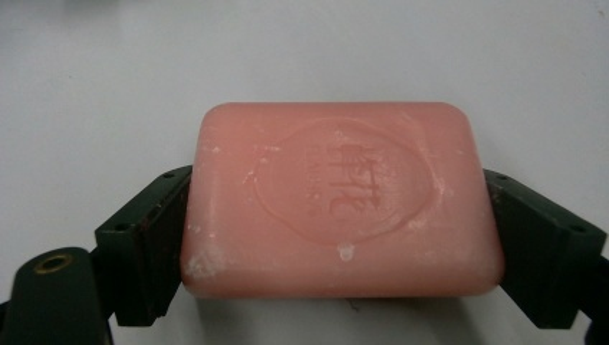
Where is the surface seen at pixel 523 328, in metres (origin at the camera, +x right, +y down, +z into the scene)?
(0.064, 0.045, 0.090)

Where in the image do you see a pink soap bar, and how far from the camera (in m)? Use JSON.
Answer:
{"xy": [342, 200], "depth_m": 0.075}

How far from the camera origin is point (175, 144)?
11.5 centimetres

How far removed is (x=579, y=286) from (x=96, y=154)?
0.144 metres

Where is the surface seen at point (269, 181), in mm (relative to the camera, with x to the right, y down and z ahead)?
(-9, 2, 77)

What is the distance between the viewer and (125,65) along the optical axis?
13.1 cm

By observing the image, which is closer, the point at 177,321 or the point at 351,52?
the point at 177,321

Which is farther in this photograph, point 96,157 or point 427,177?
point 96,157

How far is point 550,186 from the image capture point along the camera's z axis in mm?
109

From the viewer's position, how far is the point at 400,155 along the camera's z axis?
0.261 feet

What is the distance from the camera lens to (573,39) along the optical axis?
139 millimetres

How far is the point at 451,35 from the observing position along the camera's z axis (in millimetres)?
140

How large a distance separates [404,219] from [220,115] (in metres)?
0.055

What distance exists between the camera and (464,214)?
0.243 feet

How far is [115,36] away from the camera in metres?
0.138

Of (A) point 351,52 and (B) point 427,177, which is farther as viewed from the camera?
(A) point 351,52

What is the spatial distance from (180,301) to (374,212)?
6.4cm
